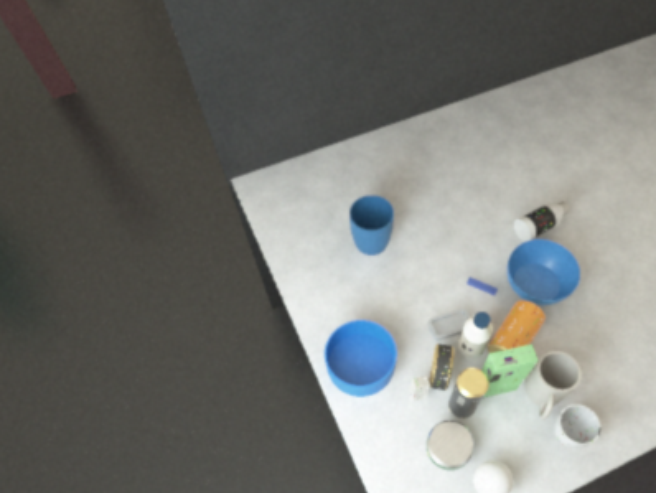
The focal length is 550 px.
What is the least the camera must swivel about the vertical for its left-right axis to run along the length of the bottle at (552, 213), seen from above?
29 degrees.
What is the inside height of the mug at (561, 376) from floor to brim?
3.8 in.
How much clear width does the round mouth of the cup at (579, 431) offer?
2.6 in.
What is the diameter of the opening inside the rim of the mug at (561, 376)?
2.7 in.
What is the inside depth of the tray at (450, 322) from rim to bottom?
0.3 in.
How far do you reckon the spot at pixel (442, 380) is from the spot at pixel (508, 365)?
5.3 in.
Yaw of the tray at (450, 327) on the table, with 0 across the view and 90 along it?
17 degrees.
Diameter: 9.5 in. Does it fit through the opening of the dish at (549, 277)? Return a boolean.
False
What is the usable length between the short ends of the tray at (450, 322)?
2.9 in.
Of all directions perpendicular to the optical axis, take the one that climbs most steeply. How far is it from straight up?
56 degrees.
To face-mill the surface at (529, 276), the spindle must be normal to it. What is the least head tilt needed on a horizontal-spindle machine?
90 degrees.
